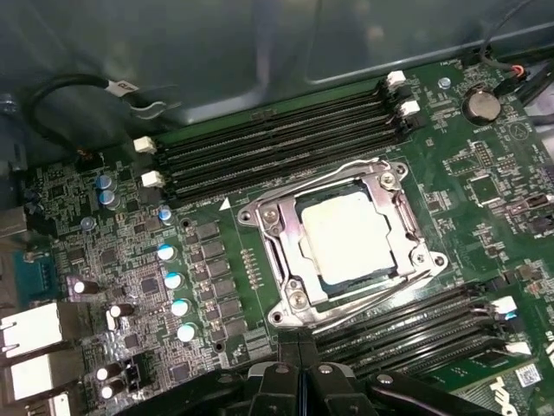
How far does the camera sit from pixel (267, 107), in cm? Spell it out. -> Twenty-one centimetres
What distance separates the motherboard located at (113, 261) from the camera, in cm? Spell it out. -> Eighteen centimetres
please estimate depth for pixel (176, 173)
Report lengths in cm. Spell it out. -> Nineteen centimetres
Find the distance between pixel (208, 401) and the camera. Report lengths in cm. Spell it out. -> Nine centimetres
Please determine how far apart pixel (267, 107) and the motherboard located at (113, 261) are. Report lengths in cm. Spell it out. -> Twelve centimetres
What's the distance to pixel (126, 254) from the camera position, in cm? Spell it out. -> Eighteen centimetres
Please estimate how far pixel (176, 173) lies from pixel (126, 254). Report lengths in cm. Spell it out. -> Five centimetres
